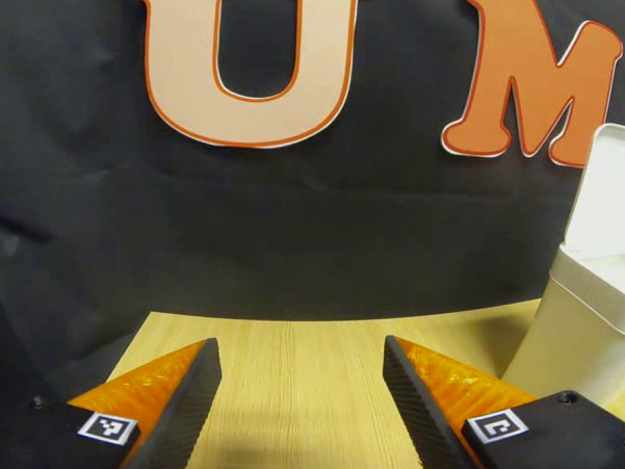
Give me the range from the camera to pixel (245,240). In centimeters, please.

48.9 centimeters

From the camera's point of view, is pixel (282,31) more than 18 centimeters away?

yep

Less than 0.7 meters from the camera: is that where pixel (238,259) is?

yep

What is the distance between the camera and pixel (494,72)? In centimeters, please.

35.2 centimeters

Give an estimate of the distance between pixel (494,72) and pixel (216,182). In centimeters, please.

42.1 centimeters

